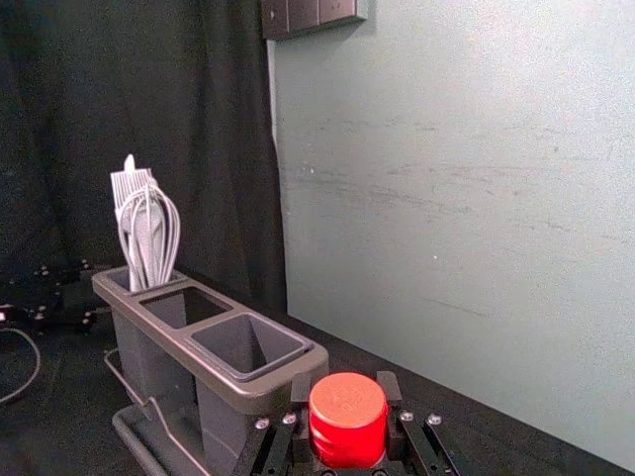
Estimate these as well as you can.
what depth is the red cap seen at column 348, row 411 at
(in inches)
5.1 inches
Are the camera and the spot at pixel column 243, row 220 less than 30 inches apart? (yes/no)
no
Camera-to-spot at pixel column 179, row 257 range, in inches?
38.2 inches
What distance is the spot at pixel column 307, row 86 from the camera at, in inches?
34.3 inches
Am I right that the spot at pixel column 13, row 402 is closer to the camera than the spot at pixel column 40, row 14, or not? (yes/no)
yes
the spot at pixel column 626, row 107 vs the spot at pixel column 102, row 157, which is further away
the spot at pixel column 102, row 157
